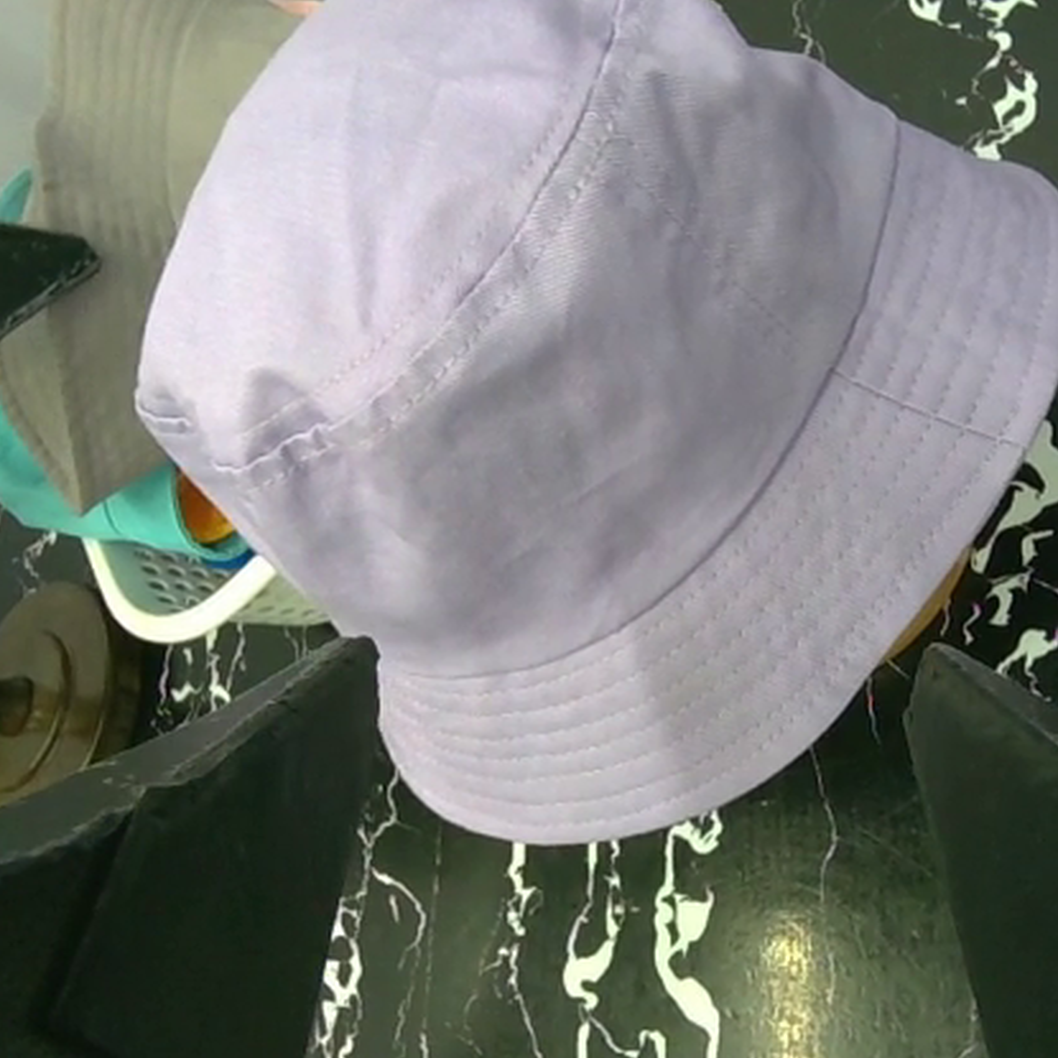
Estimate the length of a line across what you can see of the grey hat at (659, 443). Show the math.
Real span ≈ 18.3 cm
Edge pixels: (214, 152), (916, 611)
Span in pixels = √((916 - 214)² + (611 - 152)²) = 839 px
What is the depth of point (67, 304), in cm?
34.9
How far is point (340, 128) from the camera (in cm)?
19.0
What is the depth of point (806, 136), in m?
0.208
